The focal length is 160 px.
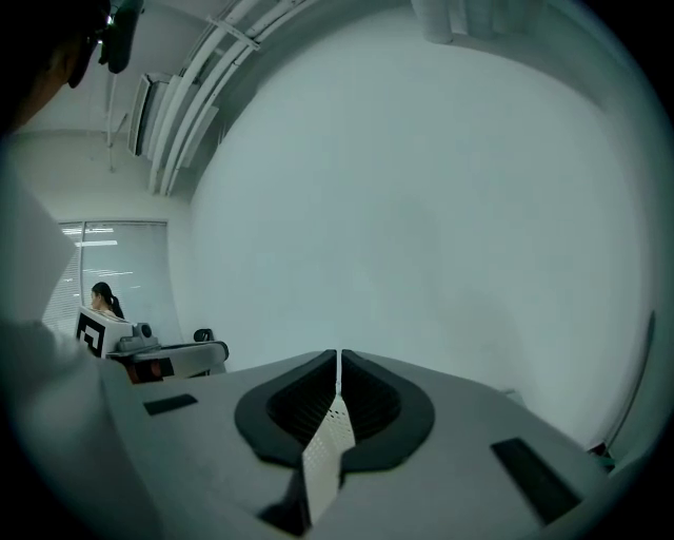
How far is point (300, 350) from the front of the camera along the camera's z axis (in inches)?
23.00
